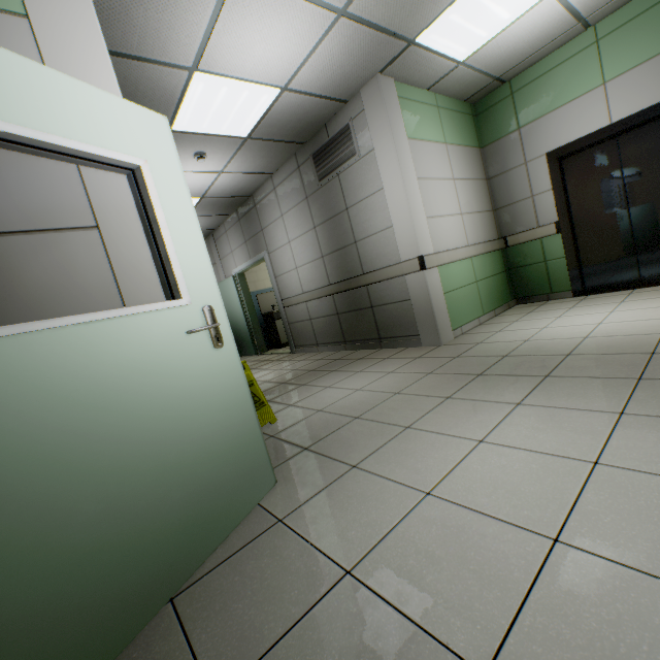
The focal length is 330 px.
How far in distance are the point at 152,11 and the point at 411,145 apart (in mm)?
2918

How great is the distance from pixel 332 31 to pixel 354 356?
370cm

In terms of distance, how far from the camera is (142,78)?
9.78 feet

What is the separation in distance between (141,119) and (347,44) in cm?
270

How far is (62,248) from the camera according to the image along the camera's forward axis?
1.56 m

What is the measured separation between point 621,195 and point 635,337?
9.20 feet

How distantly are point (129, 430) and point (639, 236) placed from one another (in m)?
5.90

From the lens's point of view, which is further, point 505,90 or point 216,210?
point 216,210

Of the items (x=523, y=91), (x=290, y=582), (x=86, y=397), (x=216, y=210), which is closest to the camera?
(x=86, y=397)

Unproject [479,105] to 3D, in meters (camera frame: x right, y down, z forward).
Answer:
(2.34, -3.53, 5.19)

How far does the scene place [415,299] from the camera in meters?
4.26

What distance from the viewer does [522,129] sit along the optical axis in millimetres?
4848

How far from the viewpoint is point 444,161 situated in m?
4.60

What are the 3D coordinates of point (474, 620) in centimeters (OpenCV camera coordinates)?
(40, 81, 92)

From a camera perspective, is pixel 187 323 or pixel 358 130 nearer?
pixel 187 323

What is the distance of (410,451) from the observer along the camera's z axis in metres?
1.88

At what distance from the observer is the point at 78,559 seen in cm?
103

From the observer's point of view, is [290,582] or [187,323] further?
[187,323]

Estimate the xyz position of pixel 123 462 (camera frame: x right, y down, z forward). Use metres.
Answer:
(-0.74, 0.48, 1.19)

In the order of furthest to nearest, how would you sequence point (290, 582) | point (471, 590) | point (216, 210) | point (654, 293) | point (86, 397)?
point (216, 210) > point (654, 293) > point (290, 582) > point (86, 397) > point (471, 590)

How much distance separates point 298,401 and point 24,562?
2560 mm

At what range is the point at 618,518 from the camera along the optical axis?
111cm

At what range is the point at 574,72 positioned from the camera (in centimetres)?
426
